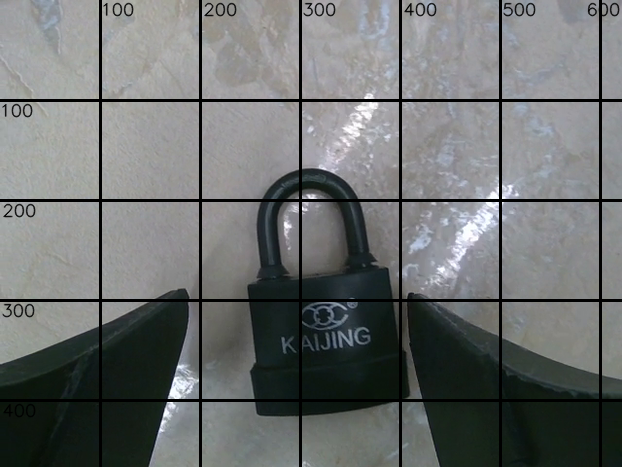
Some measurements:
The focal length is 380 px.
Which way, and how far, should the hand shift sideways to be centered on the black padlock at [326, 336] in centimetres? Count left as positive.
-1.1
